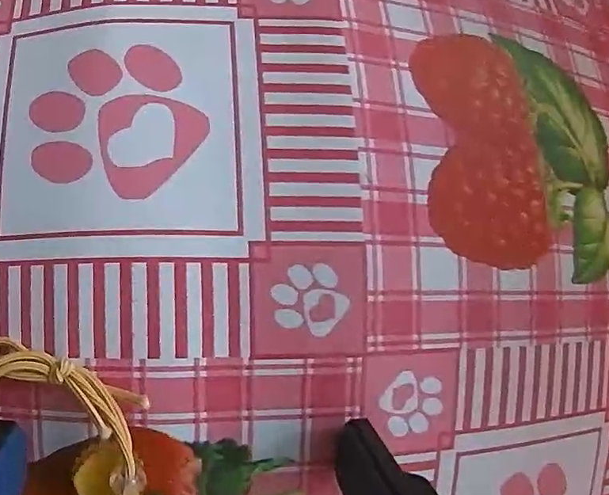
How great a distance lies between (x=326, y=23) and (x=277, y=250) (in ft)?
0.230

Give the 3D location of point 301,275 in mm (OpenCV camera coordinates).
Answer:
(-1, 7, 123)

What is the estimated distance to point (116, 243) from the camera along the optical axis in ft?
0.372

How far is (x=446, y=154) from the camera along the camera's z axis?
5.42 inches

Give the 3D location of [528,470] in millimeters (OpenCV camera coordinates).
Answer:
(76, 66, 133)

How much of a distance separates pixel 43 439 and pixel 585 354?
0.168 m

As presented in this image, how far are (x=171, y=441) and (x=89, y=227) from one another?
0.189 ft

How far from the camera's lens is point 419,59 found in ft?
0.461

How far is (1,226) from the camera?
0.352ft

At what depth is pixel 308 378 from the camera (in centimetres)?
12.0

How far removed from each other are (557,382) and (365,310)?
7.4 cm

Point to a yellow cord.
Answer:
[42, 420]

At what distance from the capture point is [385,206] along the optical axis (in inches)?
5.14

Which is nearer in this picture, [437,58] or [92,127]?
[92,127]

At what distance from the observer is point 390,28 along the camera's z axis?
140 millimetres

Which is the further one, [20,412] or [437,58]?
[437,58]

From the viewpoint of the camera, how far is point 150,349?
11.2 centimetres

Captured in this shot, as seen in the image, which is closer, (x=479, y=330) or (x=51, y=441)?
(x=51, y=441)
